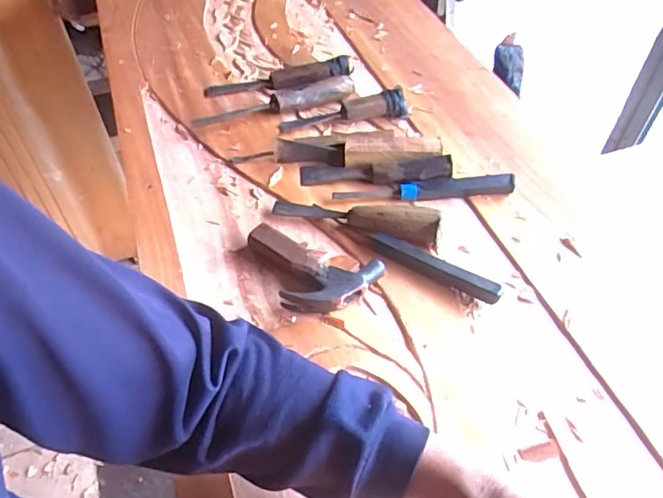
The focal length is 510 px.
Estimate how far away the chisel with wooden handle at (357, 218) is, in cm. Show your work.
Opposite edges: (276, 201), (439, 237)
True size ≈ 19.7 cm
Size in the image = √((439 - 276)² + (237 - 201)²) = 167 px
Depth = focal length · true size / size in the image = 510 · 19.7 / 167 = 60.2 cm
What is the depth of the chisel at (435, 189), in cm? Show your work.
Opposite edges: (332, 198), (515, 184)
True size ≈ 23.3 cm
Size in the image = √((515 - 332)² + (198 - 184)²) = 184 px
Depth = focal length · true size / size in the image = 510 · 23.3 / 184 = 64.6 cm
